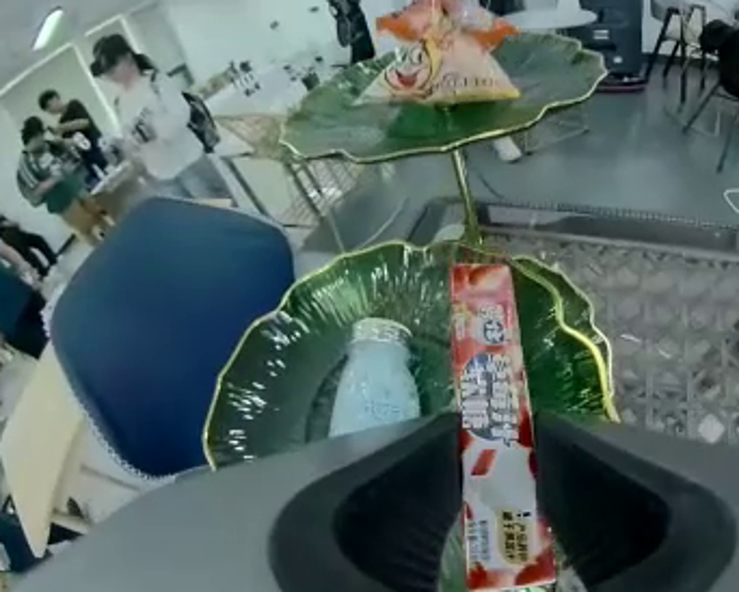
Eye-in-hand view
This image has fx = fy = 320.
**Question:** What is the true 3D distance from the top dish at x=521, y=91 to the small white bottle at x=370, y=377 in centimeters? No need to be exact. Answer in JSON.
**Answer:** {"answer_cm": 15}

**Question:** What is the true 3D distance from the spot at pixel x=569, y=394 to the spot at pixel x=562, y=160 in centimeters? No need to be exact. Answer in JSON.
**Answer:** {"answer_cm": 165}

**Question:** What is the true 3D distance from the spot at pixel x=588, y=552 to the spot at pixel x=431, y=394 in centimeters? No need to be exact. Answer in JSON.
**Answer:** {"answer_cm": 10}

